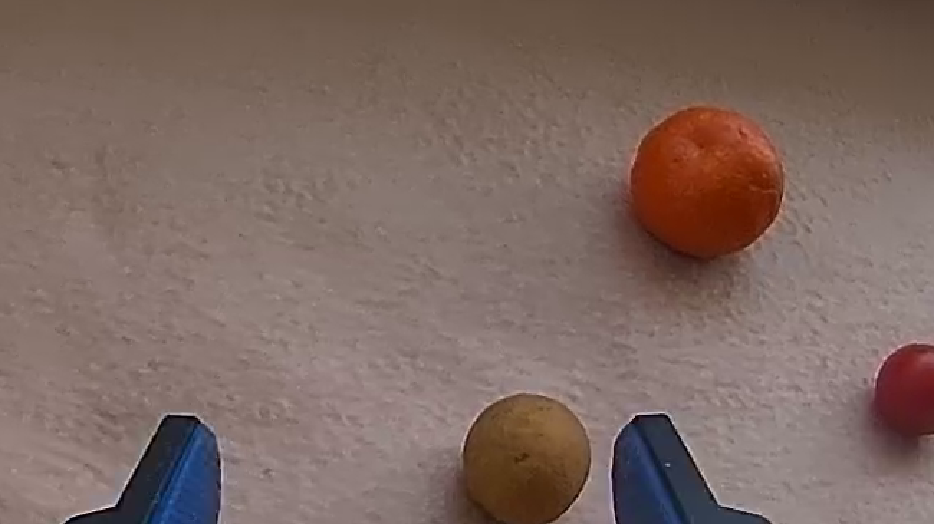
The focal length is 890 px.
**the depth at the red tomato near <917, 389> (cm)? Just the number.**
19.4

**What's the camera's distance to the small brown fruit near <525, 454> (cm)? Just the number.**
15.5

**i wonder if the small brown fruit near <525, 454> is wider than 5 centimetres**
No

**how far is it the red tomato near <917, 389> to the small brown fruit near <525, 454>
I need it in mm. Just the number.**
113

